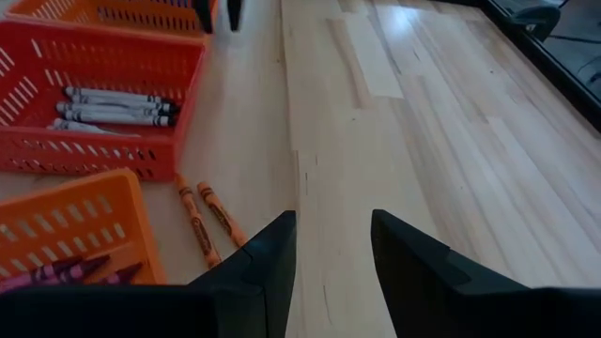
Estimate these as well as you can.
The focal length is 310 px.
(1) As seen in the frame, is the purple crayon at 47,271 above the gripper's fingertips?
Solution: No.
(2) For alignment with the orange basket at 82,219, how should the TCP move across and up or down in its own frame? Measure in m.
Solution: Left 0.132 metres, then down 0.028 metres.
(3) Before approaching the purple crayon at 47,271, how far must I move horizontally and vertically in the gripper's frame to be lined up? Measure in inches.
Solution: Left 6.0 inches, then down 2.2 inches.
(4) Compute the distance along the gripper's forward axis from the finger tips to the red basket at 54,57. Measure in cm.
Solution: 16.8 centimetres.
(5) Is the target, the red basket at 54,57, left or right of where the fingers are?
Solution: Left.
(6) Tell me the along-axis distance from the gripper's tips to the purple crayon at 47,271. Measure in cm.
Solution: 4.2 centimetres.
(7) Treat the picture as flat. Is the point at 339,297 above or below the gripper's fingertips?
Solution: Below.
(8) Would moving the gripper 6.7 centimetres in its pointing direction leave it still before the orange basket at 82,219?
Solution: No.
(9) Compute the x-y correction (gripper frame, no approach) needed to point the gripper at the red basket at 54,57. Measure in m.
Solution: Left 0.214 metres, then up 0.055 metres.
